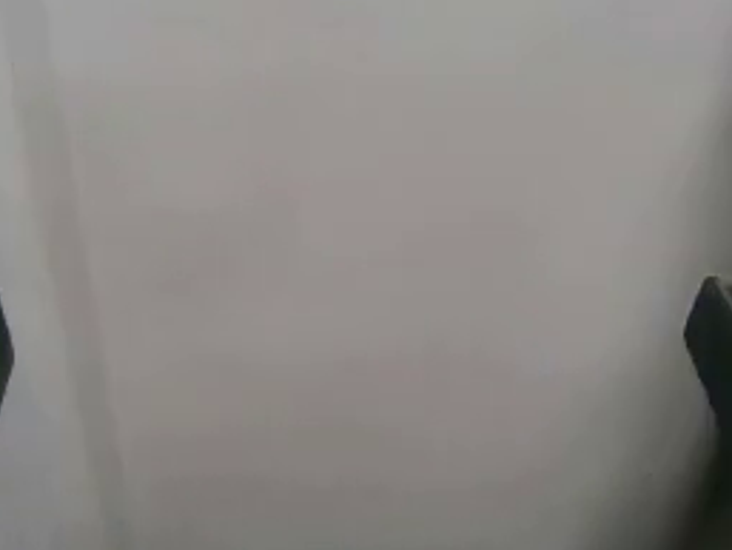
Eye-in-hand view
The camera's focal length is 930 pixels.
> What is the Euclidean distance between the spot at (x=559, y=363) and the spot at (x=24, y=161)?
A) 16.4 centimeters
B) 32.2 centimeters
B
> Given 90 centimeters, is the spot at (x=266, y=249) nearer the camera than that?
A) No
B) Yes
B
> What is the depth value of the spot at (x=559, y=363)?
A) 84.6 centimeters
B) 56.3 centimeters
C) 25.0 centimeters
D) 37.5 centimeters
B
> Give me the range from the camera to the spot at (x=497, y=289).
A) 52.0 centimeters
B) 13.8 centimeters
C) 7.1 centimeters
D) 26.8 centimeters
A
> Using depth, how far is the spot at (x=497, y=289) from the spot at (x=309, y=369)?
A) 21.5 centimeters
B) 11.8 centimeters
B
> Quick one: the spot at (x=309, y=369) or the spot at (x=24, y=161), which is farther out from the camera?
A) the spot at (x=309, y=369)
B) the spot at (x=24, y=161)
A
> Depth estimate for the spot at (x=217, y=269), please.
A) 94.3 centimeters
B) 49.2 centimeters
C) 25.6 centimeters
B
